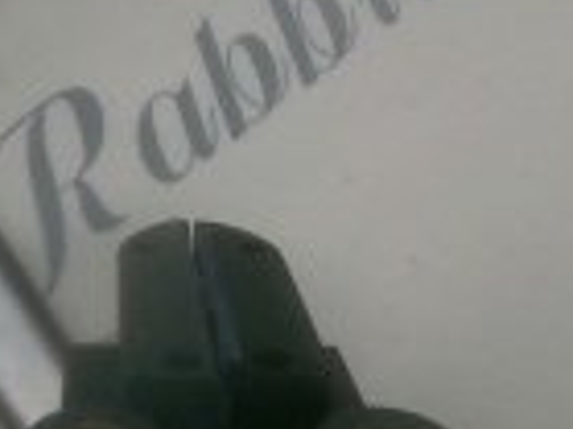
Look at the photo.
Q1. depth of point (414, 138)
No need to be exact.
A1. 13 centimetres

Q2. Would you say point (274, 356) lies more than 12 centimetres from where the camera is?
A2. No

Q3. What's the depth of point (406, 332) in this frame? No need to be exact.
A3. 12 centimetres

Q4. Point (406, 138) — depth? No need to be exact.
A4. 13 centimetres

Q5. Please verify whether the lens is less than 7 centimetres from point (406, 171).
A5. No

